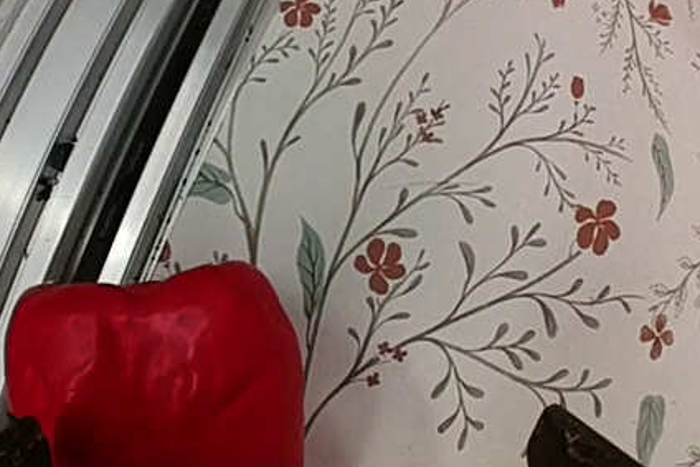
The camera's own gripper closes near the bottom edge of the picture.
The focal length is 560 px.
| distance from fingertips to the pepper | 3 cm |
